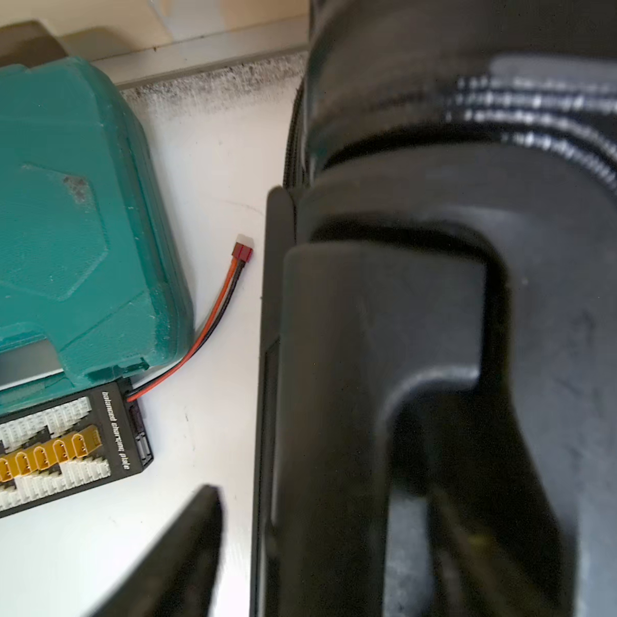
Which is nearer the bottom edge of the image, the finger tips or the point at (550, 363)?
the finger tips

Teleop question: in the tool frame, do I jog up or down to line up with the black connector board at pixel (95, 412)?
down

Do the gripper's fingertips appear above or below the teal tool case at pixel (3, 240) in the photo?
below

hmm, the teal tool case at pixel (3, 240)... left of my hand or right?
left

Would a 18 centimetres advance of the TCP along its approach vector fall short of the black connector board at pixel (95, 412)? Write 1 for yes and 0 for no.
0

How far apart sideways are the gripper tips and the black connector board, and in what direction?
left 17 centimetres

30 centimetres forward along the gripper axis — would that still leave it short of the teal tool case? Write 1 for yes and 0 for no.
0

